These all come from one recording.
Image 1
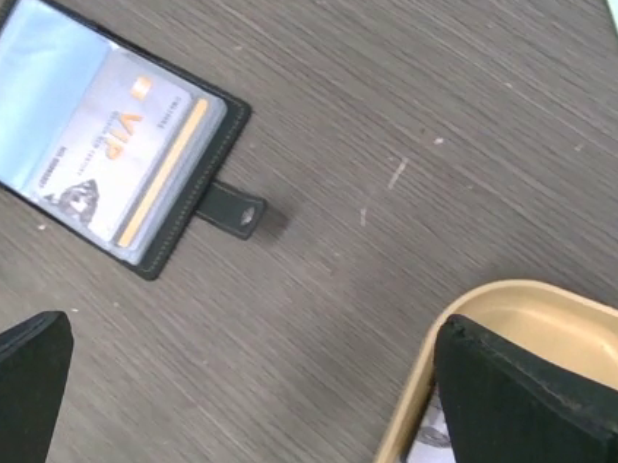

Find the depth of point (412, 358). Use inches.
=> 11.7
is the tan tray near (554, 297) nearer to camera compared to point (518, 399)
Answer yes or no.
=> no
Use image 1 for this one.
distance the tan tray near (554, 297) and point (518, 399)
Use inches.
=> 7.6
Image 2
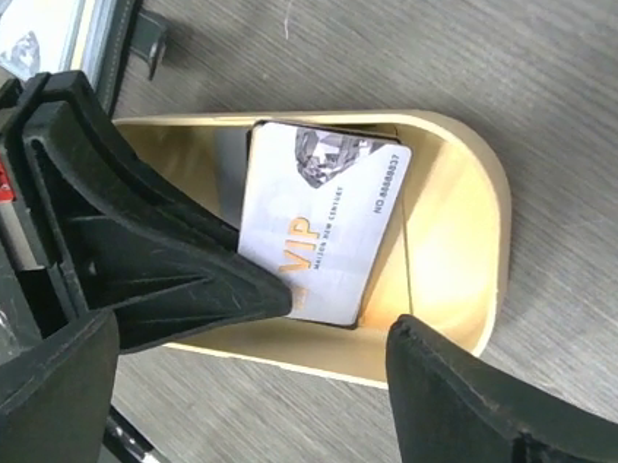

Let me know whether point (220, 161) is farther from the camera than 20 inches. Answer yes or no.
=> no
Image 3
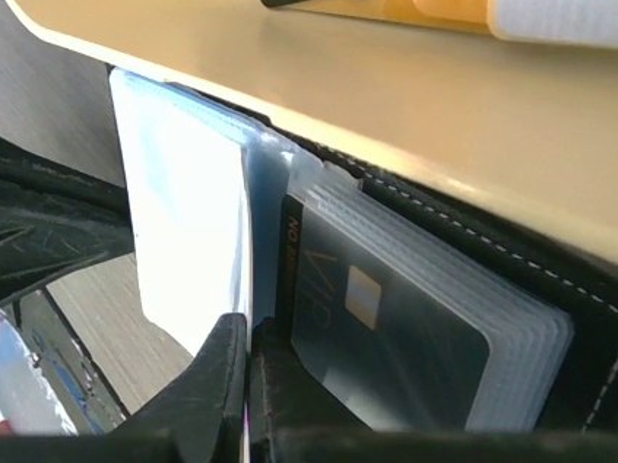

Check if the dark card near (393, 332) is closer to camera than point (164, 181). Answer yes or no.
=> yes
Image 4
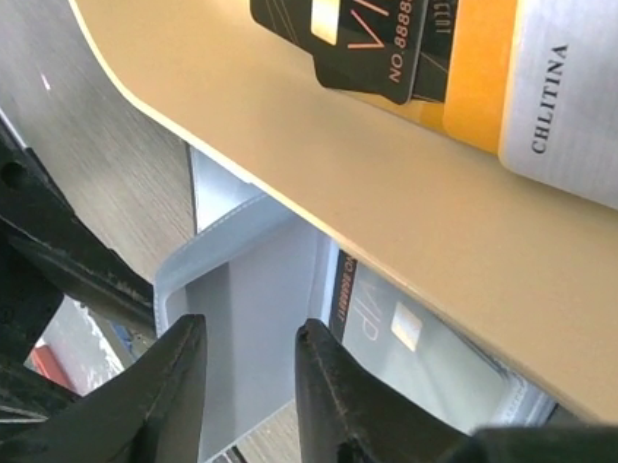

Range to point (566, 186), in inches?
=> 4.1
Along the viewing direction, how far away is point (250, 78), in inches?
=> 5.9
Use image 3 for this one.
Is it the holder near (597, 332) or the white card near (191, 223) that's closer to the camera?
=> holder
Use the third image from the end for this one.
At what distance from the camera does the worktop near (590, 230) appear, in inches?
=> 9.5
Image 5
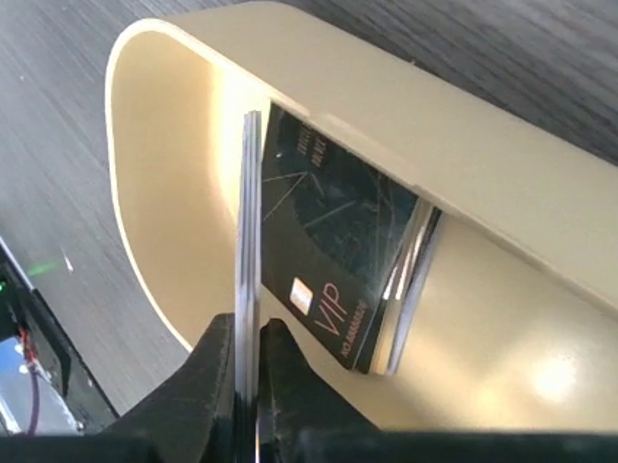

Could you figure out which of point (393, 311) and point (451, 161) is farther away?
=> point (393, 311)
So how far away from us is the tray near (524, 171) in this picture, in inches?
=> 4.6
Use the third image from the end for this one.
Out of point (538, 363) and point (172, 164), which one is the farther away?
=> point (172, 164)
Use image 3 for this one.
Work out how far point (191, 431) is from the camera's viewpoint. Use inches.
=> 3.1
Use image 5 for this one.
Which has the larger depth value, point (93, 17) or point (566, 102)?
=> point (93, 17)
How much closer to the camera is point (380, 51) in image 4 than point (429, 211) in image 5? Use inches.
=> 0.8
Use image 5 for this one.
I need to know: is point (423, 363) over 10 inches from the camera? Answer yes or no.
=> no
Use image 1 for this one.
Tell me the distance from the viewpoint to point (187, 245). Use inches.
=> 12.6
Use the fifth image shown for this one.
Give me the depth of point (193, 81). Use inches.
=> 7.3
